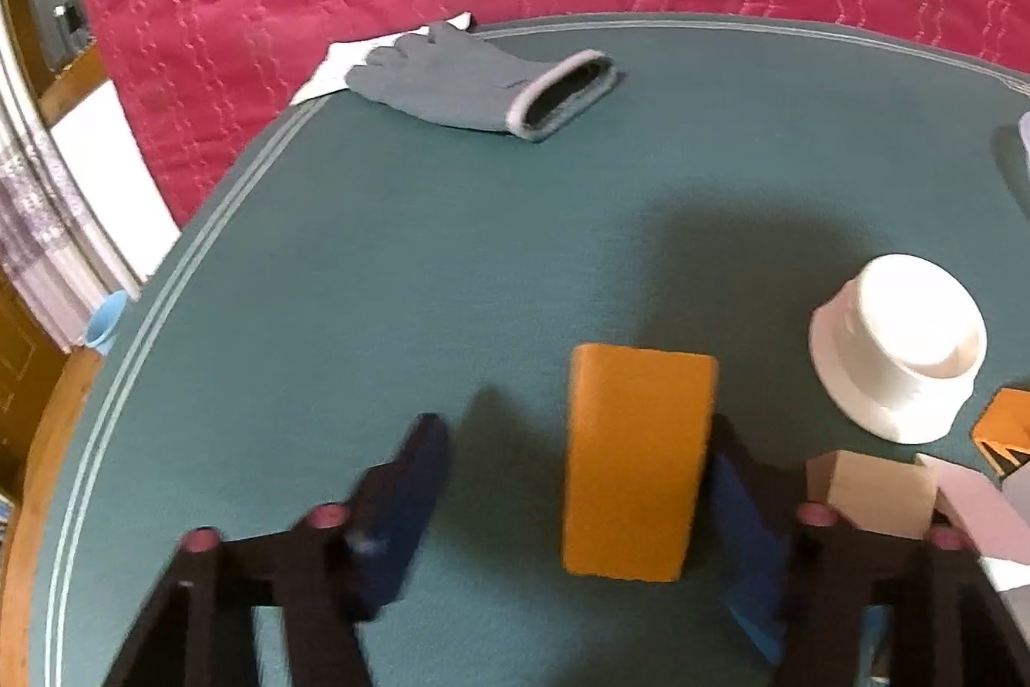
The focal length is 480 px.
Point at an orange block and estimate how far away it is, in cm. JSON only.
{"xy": [639, 406], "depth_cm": 9.4}
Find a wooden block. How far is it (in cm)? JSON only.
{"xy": [883, 496], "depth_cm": 8.3}
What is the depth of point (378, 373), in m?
0.15
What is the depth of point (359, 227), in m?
0.20
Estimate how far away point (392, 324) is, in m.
0.16
